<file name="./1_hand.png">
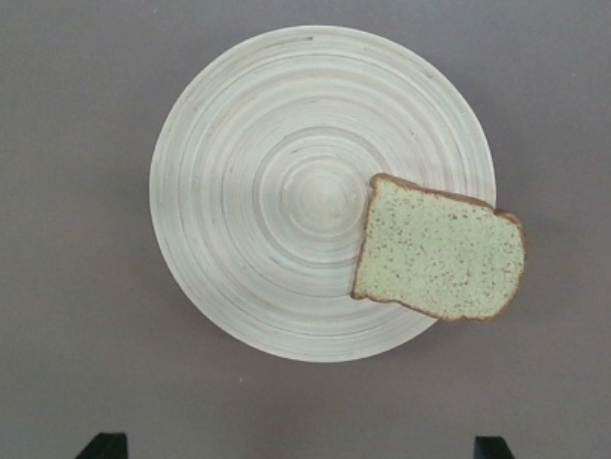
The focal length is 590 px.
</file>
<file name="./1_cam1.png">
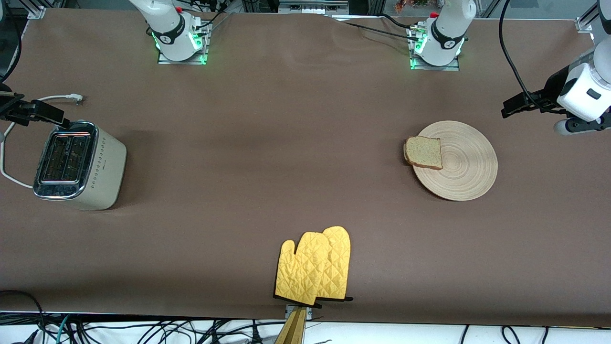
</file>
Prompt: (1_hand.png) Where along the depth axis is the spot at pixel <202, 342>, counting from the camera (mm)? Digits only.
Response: 600

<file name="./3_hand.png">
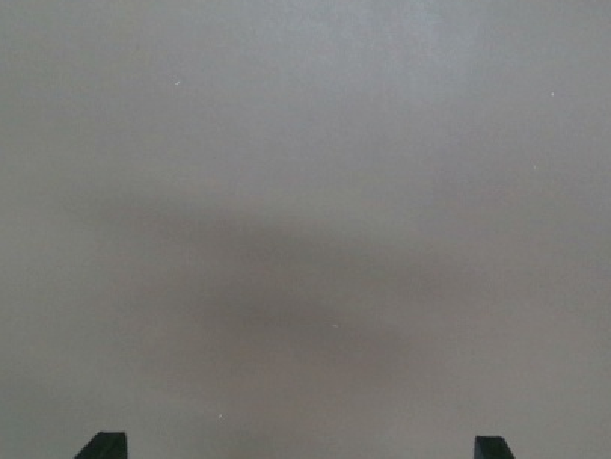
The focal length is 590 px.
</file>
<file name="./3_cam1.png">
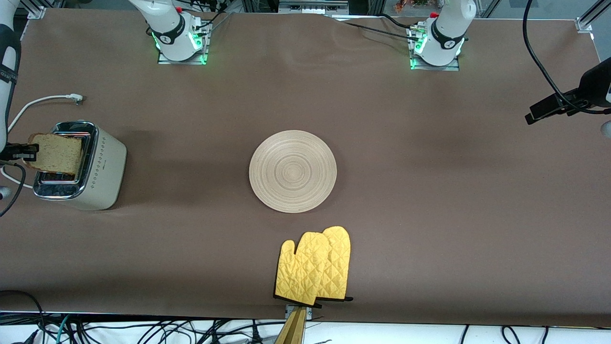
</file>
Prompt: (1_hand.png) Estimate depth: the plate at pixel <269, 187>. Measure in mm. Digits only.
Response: 539

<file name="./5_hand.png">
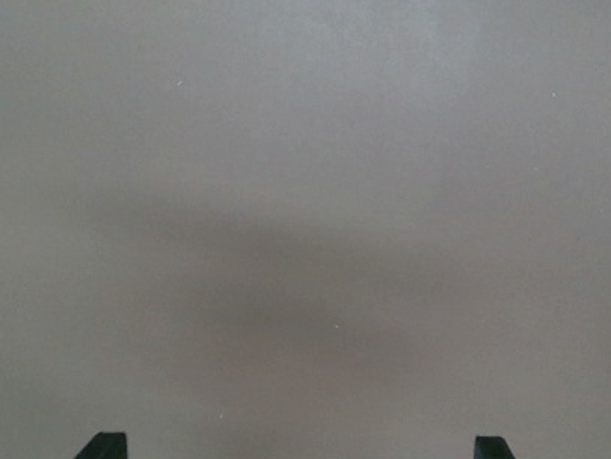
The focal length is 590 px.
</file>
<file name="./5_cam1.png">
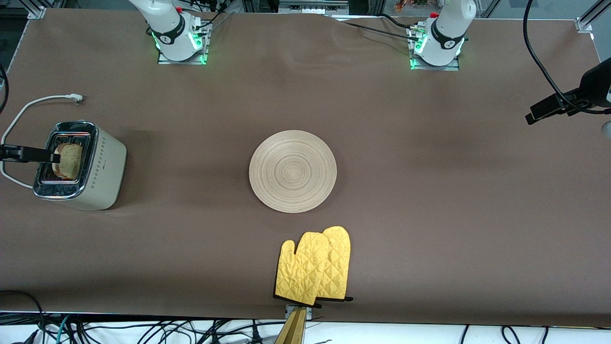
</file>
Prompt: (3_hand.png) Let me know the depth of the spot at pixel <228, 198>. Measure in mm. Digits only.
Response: 606

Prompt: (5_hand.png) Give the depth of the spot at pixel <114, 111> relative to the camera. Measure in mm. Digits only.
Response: 596

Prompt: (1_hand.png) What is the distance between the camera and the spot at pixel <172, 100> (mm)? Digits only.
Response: 535

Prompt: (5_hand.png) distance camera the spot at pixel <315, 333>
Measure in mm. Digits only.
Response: 633

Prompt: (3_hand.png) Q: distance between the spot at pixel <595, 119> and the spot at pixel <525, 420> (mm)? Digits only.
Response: 337

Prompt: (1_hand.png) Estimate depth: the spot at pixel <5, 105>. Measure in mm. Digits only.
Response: 543

